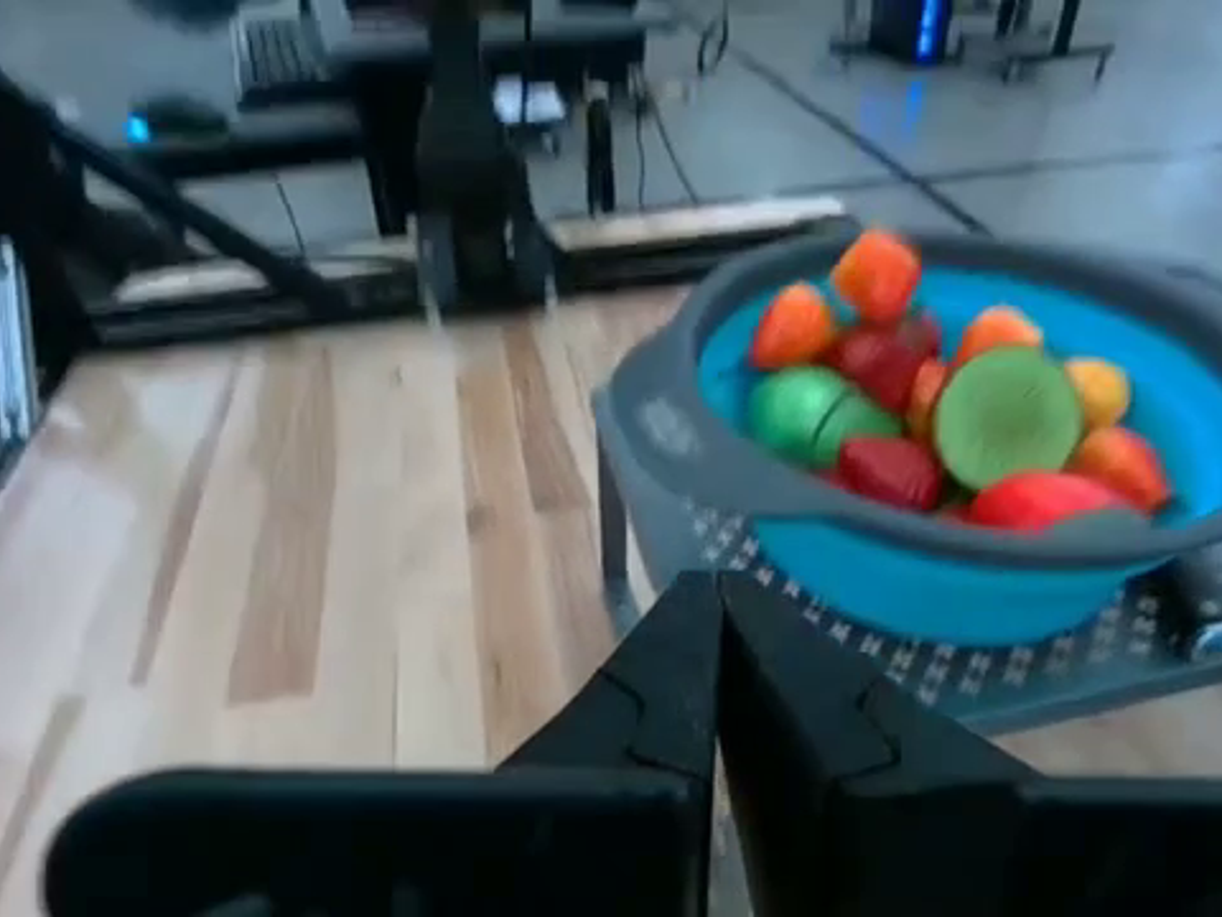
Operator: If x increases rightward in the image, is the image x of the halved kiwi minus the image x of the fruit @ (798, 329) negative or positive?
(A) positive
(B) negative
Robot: A
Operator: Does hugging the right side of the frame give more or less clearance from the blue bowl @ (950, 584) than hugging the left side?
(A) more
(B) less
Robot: B
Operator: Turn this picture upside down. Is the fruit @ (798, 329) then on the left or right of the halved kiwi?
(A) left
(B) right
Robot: B
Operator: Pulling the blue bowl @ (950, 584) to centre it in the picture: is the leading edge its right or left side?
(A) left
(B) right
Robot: A
